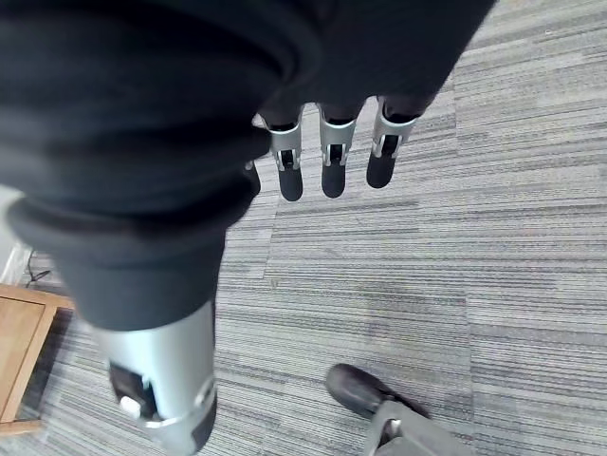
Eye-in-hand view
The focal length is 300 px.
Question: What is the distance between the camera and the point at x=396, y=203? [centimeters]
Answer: Roughly 63.9 centimeters from the viewpoint.

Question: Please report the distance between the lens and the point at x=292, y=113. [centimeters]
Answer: 12.7 centimeters from the camera.

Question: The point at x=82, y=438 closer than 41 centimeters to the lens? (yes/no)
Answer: no

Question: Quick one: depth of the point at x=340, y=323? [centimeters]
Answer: I'd estimate 60.6 centimeters.

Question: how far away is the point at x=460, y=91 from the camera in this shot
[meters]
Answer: Somewhere near 0.662 meters.

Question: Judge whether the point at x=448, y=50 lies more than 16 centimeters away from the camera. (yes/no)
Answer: no

